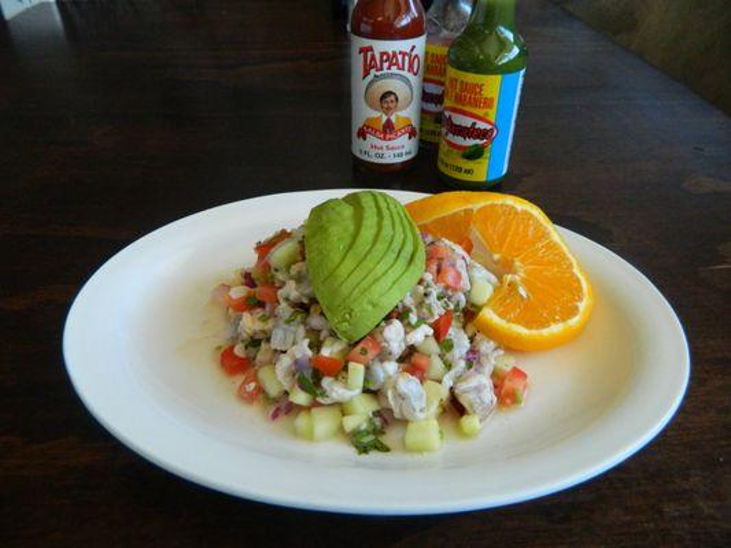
Between the white fish piece seen at [405, 396] and the orange slice seen at [519, 266], the nearer to the camera turns out to be the white fish piece.
The true width of the avocado slice seen at [361, 259] is 2.1 inches.
The scene depth at the avocado slice seen at [361, 259] is 15.2 inches.
Physically, the orange slice seen at [519, 266] is about 3.8 inches in length.
Measured across, the white fish piece seen at [405, 396] comes to 0.9 inches.
